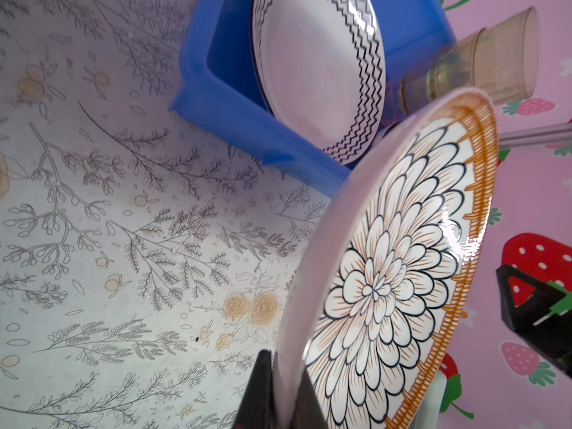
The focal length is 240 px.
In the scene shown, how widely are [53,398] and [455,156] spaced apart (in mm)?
329

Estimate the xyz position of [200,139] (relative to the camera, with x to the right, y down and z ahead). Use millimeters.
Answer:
(-84, -67, 235)

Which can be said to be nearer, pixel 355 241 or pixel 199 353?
pixel 355 241

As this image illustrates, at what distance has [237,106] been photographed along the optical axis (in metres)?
0.152

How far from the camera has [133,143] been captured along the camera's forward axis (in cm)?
20.1

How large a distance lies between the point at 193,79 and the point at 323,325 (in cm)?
14.6

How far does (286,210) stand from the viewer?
0.304 metres

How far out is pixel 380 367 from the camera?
0.180m

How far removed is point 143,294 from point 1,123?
5.79 inches

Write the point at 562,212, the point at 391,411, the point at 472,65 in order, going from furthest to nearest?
the point at 562,212 > the point at 472,65 > the point at 391,411

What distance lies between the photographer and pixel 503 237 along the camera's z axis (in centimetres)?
66.8

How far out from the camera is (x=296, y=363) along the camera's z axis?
0.211 ft

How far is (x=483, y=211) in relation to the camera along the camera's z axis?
0.176m

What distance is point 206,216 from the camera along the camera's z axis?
9.53 inches

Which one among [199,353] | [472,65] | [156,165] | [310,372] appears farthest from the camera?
[472,65]

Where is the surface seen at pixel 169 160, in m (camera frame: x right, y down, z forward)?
(-0.107, -0.045, 0.219)

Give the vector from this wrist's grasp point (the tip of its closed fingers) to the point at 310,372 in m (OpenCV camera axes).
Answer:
(0.016, 0.024, 0.033)

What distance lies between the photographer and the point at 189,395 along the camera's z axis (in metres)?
0.242

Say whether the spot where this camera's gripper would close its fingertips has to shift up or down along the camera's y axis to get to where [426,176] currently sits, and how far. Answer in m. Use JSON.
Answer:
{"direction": "up", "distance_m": 0.076}

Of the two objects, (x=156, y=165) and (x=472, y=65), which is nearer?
(x=156, y=165)

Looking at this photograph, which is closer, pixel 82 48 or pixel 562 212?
pixel 82 48

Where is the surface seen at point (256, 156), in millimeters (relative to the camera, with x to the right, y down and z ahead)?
(-33, -57, 262)

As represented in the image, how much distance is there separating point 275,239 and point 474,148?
20.7 centimetres

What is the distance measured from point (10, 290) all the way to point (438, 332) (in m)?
0.322

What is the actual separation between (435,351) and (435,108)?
0.187m

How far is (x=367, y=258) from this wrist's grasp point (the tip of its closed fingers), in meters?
0.079

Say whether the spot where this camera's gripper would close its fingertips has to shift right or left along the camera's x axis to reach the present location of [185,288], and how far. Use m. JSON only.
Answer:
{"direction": "left", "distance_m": 0.097}
